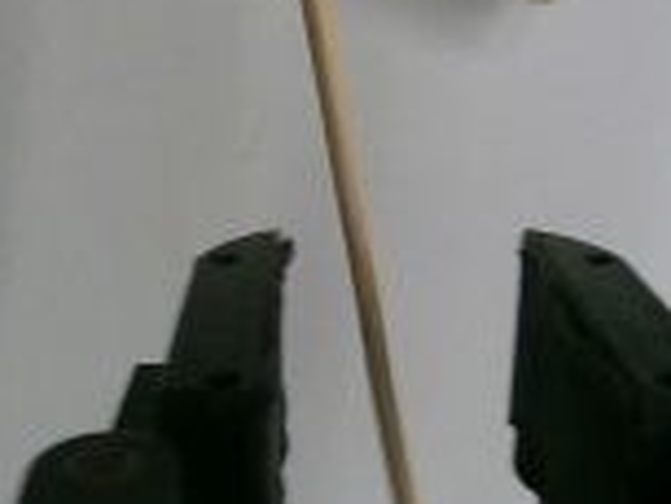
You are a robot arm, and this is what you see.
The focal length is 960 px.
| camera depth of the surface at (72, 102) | 15.3 cm |
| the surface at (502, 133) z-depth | 25.8 cm |
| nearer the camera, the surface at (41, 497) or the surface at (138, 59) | The surface at (41, 497) |
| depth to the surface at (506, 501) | 28.8 cm |
